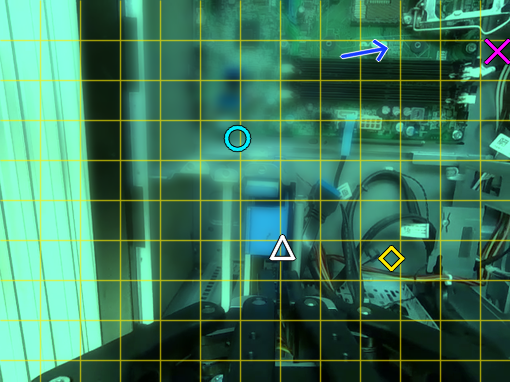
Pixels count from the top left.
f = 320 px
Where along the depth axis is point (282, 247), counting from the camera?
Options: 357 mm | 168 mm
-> 168 mm
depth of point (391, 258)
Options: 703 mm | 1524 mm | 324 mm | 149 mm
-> 324 mm
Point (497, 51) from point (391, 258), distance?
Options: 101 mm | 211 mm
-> 211 mm
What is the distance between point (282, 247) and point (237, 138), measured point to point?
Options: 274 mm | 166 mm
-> 166 mm
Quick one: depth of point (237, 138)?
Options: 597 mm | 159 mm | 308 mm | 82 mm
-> 308 mm
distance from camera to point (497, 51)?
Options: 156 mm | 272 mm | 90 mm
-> 272 mm
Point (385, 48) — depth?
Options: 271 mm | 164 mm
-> 271 mm
